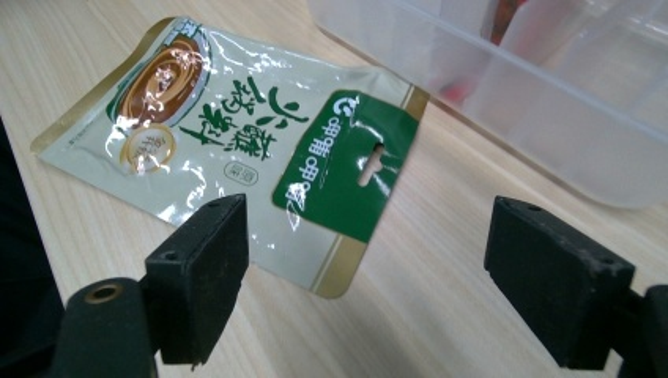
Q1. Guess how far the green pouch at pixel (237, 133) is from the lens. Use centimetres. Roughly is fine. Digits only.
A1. 17

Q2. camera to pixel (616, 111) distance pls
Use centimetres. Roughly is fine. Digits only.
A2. 11

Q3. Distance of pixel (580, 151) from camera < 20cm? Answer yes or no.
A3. yes

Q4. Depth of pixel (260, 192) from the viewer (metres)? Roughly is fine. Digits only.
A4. 0.16

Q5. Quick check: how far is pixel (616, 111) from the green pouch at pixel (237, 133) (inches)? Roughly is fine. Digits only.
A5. 6

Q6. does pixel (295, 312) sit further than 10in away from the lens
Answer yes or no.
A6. no

